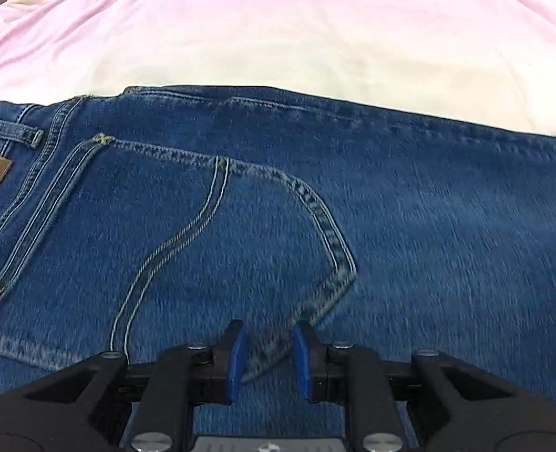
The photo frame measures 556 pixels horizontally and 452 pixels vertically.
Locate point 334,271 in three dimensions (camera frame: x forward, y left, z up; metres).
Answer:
(0.186, -0.027, -0.022)

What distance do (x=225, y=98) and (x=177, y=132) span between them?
0.04m

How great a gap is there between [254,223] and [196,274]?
0.131 feet

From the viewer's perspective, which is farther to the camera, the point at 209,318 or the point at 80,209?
the point at 80,209

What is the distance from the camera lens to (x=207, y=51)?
31.1cm

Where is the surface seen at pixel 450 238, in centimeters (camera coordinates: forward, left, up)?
(19.3, -9.0, -0.6)

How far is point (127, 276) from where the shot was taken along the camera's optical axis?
19.0cm

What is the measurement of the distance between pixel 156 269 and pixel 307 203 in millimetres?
86

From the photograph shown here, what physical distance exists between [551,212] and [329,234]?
0.472 ft

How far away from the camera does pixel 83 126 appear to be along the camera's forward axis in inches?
9.20

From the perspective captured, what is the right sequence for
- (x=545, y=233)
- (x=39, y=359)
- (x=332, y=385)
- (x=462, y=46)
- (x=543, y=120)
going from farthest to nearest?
(x=462, y=46), (x=543, y=120), (x=545, y=233), (x=39, y=359), (x=332, y=385)

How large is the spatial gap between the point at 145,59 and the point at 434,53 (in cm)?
25.2

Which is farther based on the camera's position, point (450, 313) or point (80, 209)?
point (80, 209)

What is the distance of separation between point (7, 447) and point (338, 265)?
0.16 metres

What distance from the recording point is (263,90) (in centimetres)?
24.9

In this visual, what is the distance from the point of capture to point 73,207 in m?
0.21

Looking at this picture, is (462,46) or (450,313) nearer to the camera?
(450,313)

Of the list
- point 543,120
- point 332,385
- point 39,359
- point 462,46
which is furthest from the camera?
point 462,46

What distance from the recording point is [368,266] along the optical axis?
0.614 feet

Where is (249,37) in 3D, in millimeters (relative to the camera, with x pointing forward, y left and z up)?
(320, 25, 167)

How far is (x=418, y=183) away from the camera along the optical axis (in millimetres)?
213

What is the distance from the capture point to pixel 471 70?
0.28 m

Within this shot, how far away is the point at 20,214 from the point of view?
208 mm
